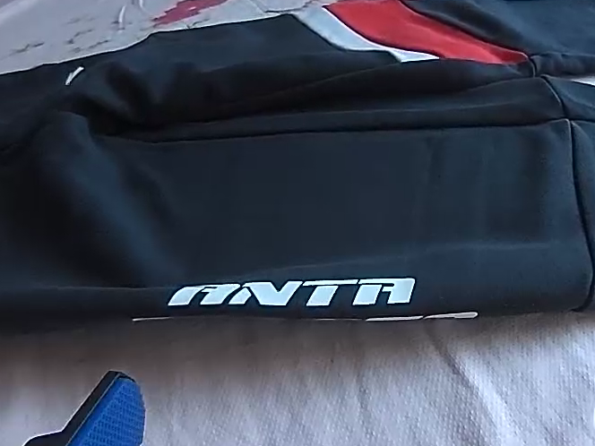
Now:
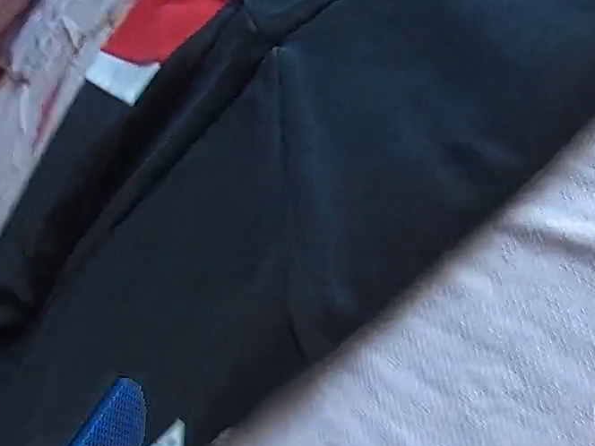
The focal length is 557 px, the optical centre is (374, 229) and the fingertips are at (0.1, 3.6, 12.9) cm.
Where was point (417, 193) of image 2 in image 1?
out of view
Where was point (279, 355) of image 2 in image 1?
[564, 295]
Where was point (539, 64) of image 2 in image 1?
out of view
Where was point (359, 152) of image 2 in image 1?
out of view
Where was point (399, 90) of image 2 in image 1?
out of view
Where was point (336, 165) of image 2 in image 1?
out of view
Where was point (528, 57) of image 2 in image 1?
out of view
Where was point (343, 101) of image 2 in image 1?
out of view
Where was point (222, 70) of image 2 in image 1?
[507, 103]
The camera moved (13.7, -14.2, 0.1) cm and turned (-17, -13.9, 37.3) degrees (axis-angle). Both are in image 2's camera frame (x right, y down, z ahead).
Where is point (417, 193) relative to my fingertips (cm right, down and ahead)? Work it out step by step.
In image 1: out of view, so can't triangulate
Estimated depth ≈ 17.6 cm
Right of the camera = (x − centre x) × depth / focal length = (417 − 374) × 17.6 / 557 = 1.4 cm
Down from the camera = (y − centre y) × depth / focal length = (193 − 229) × 17.6 / 557 = -1.1 cm
From the fingertips = (right, down, depth) − fingertips = (1.4, -1.1, 17.6) − (0.1, 3.6, 12.9) = (1.3, -4.7, 4.7) cm
Between the fingers? no
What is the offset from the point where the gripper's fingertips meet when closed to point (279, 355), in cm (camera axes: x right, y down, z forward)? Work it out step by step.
In image 1: (564, 295)
Lens distortion: small
With the camera's turn undone = (564, 295) rotated by (17, 13.9, -37.3) degrees = (680, -64)
Parallax in y = -64 − 355 = -419 px
Pixels from centre = -64 − 229 = -293 px
Depth = (focal length × move down − pixels from centre × move ahead) / parallax = (557 × (-14.2) − (-293) × 0.1) / (-419) = (-7909.4 − (-29.3)) / (-419) = -7880.1 / (-419) = 18.8 cm
Right of the camera ≈ -3.3 cm
Down from the camera ≈ 4.4 cm
From the fingertips = (right, down, depth) − fingertips = (-3.3, 4.4, 18.8) − (0.1, 3.6, 12.9) = (-3.4, 0.8, 5.9) cm
Between the fingers? no
